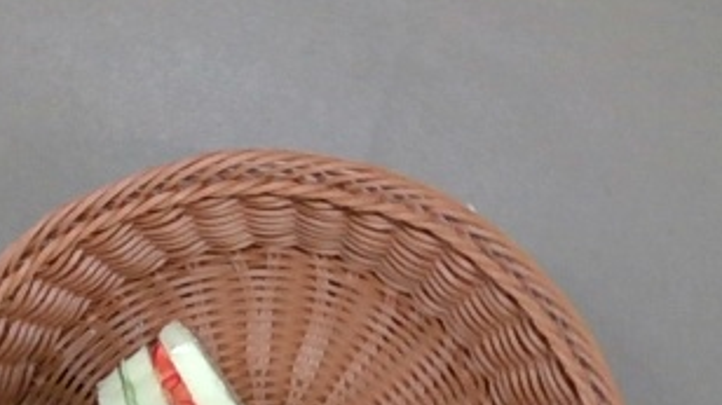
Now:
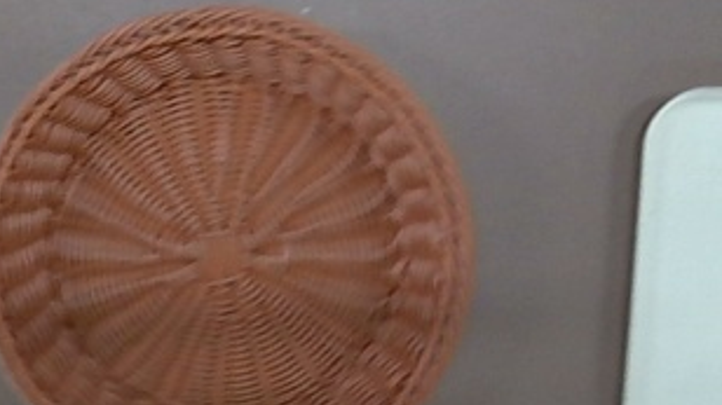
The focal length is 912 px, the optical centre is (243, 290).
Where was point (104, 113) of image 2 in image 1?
[158, 259]
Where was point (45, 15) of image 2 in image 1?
[120, 98]
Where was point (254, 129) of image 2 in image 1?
[358, 346]
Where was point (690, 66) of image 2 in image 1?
out of view
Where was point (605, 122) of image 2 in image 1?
out of view
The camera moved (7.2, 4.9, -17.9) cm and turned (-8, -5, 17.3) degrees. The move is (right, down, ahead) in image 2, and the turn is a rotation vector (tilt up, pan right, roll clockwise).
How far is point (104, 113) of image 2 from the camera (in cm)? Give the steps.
In image 1: (158, 259)
Lens distortion: small
With the camera's turn undone = (158, 259) rotated by (8, 5, -17.3) degrees = (212, 148)
Shift in x = 212 − 104 = 108 px
Pixels from centre = 212 − 243 = -31 px
Depth = (focal length × move right − pixels from centre × move ahead) / shift = (912 × 7.2 − (-31) × (-17.9)) / 108 = (6566.4 − 554.9) / 108 = 6011.5 / 108 = 55.7 cm
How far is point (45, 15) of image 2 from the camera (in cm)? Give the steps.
In image 1: (120, 98)
Lens distortion: small
With the camera's turn undone = (120, 98) rotated by (8, 5, -17.3) degrees = (124, 0)
Shift in x = 124 − 45 = 79 px
Pixels from centre = 124 − 243 = -119 px
Depth = (focal length × move right − pixels from centre × move ahead) / shift = (912 × 7.2 − (-119) × (-17.9)) / 79 = (6566.4 − 2130.1) / 79 = 4436.3 / 79 = 56.2 cm
